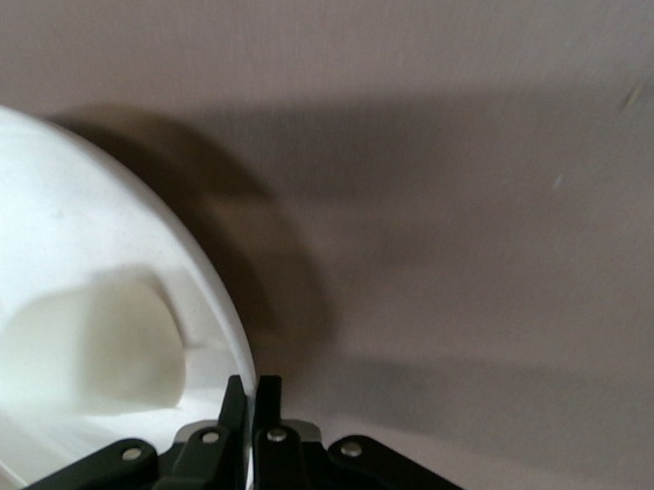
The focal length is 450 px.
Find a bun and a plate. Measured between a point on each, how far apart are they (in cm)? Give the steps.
Bun: at (90, 346), depth ≈ 18.5 cm
Plate: at (15, 224), depth ≈ 19.9 cm
Gap across the image ≈ 6.4 cm
Depth gap = 19.9 - 18.5 = 1.4 cm
Straight-line distance = sqrt(gap across the image^2 + depth gap^2) = sqrt(6.4^2 + 1.4^2) = 6.6 cm
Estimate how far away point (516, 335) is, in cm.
13.4
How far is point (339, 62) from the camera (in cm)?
13.1
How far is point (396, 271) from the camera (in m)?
0.14
